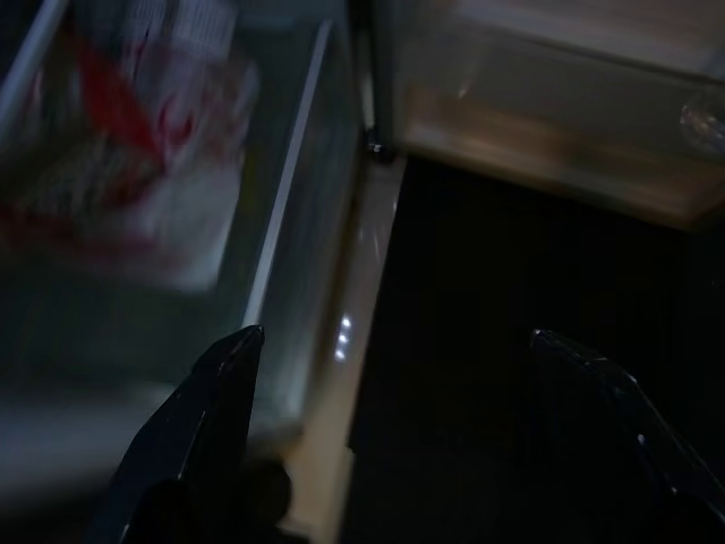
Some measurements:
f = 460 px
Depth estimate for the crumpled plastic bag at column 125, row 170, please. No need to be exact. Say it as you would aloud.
two hundred twelve millimetres

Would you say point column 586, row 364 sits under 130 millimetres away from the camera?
yes

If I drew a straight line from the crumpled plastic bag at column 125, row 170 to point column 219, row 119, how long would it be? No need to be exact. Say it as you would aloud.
sixty-one millimetres

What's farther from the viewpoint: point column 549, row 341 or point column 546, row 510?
point column 546, row 510

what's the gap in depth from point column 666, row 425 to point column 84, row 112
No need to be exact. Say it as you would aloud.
one hundred twenty-seven millimetres

